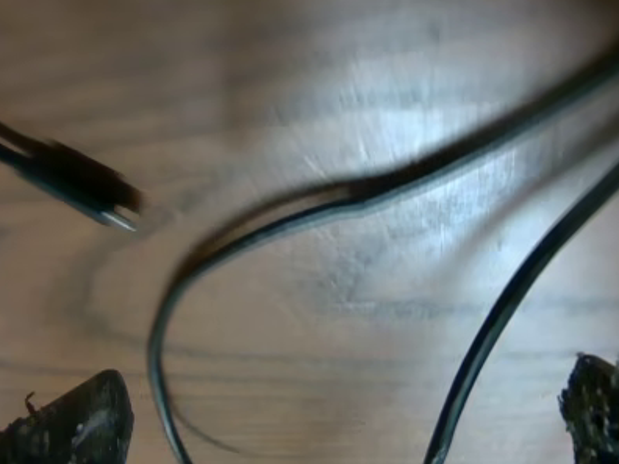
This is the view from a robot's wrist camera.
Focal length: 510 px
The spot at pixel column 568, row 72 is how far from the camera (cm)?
It's about 9.6 cm away.

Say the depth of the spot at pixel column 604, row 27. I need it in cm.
Maybe 9.0 cm.

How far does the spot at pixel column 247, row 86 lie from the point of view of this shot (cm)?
Roughly 11.3 cm from the viewpoint.

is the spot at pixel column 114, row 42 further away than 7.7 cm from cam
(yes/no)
yes

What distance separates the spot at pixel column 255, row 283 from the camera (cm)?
The camera is 15.3 cm from the spot at pixel column 255, row 283.

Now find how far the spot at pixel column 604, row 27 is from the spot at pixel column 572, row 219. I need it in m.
I'd say 0.044 m.

